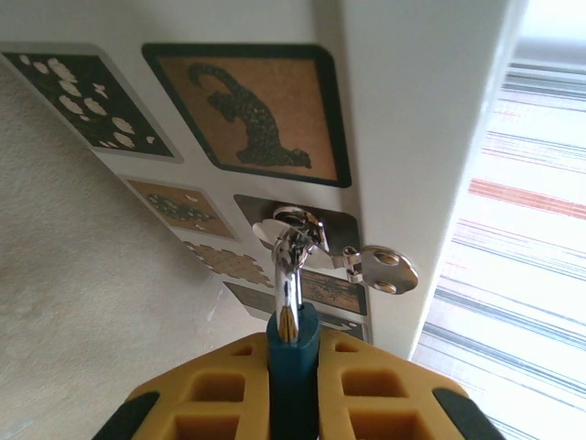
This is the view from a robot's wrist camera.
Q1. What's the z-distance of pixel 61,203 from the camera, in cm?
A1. 10.6 centimeters

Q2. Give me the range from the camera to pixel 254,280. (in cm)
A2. 13.8 centimeters

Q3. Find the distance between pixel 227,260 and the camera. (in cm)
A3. 13.1 centimeters

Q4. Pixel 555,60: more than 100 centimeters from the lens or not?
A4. no

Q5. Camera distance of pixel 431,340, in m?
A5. 0.688 meters

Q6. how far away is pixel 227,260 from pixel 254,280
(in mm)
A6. 14 millimeters

